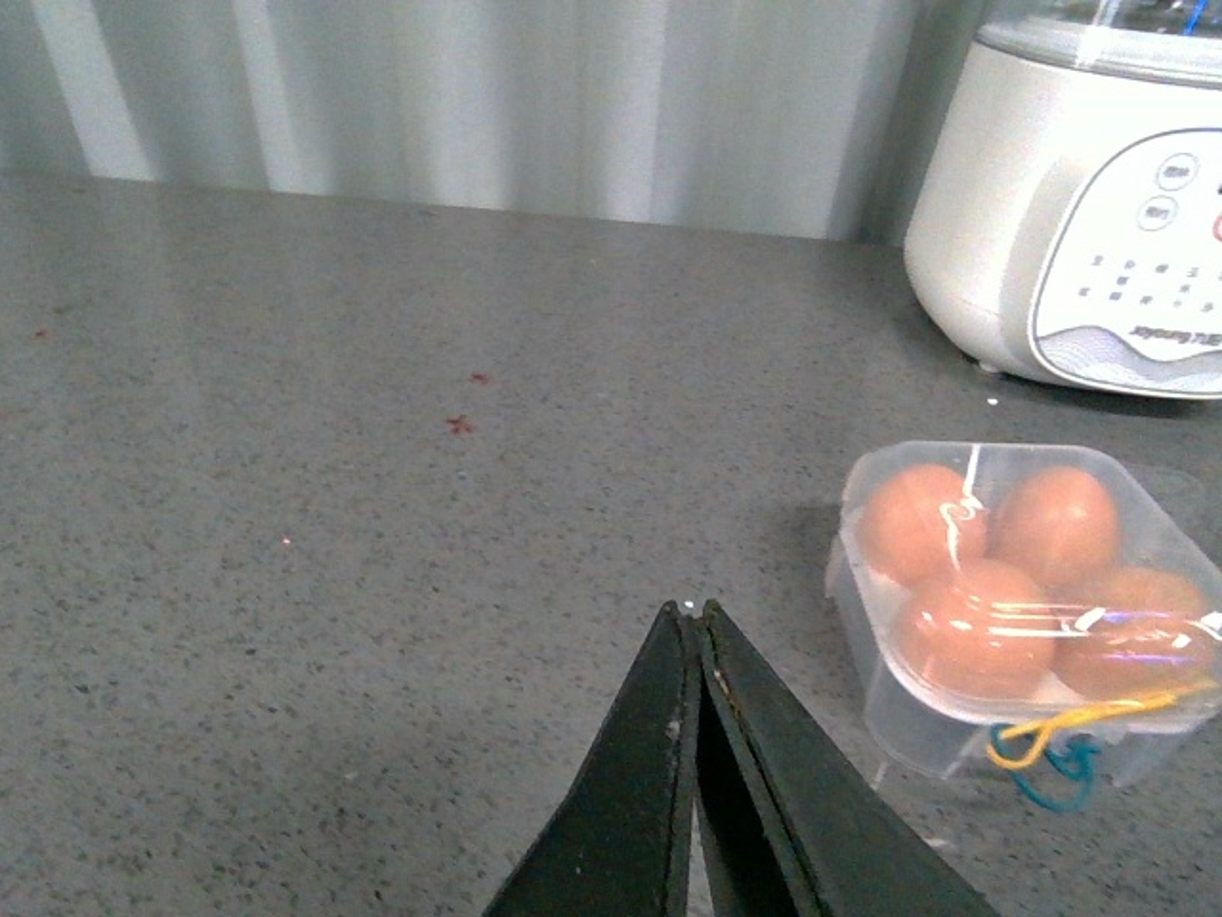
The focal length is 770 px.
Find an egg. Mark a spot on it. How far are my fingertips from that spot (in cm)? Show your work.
Where the fingertips would meet: at (676, 630), depth ≈ 10.2 cm
Egg: at (923, 526), depth ≈ 23.3 cm
Ahead = object depth − fingertip depth = 23.3 − 10.2 = 13.1 cm
Right of the fingertips ≈ 8.7 cm
Down from the fingertips ≈ -0.4 cm
Total distance = √(ahead² + right² + down²) = √(13.1² + 8.7² + (-0.4)²) = 15.7 cm
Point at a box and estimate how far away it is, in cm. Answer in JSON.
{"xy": [927, 725], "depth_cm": 21.6}
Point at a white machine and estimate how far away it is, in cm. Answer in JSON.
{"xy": [1062, 247], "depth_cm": 36.8}
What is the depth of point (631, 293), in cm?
53.1
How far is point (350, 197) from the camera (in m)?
0.668
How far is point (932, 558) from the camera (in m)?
0.222
